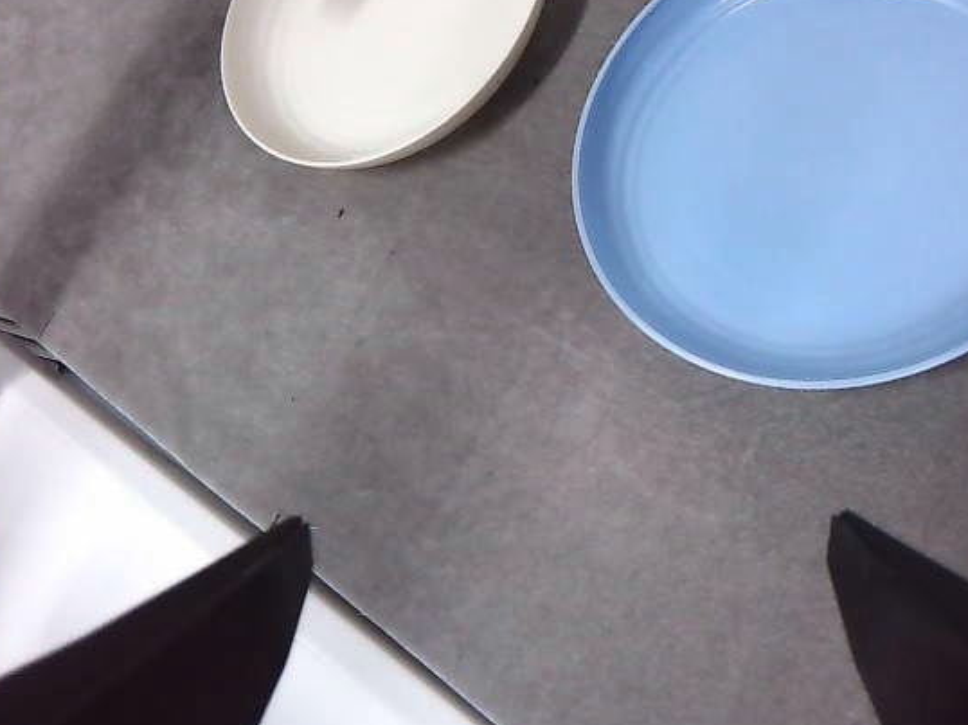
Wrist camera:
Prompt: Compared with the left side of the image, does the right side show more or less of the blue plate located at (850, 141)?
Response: More.

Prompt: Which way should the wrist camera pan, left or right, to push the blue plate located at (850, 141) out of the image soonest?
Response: Left.

